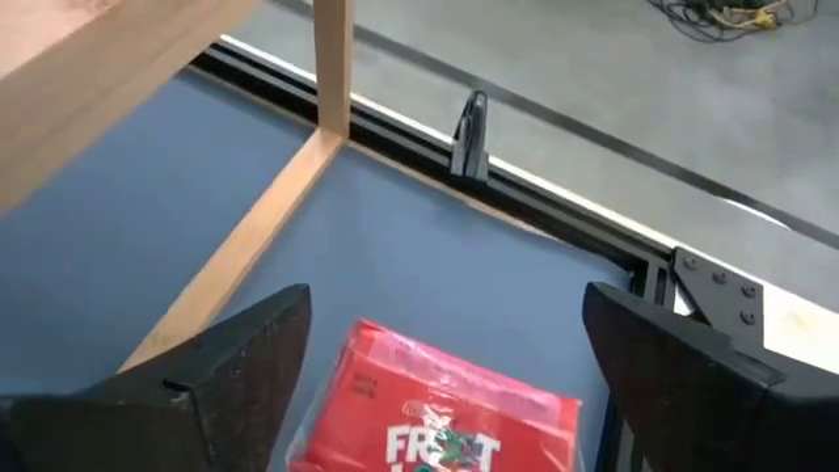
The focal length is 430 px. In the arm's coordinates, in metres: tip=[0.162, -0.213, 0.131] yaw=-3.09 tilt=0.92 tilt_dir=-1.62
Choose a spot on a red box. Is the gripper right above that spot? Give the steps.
Red box: at (439, 418)
Where the gripper would land: (401, 404)
Offset right in the picture ≈ -0.002 m
Offset up in the picture ≈ -0.024 m
Picture right, in the arm's axes = (cos(yaw), sin(yaw)) = (cos(-3.09), sin(-3.09)) = (-0.999, -0.052)
Picture up, in the arm's axes = (-sin(yaw), cos(yaw)) = (0.052, -0.999)
Move = offset right × picture right + offset up × picture up = -0.002 × (-0.999, -0.052) + (-0.024) × (0.052, -0.999) = (0.001, 0.024) m
New position = tip + move = (0.162, -0.213) + (0.001, 0.024) = (0.163, -0.189) m
Length of the move = √(0.001² + 0.024²) = 0.024 m
Lined up (within 0.02 m)? 0.024 ≥ 0.02, so no
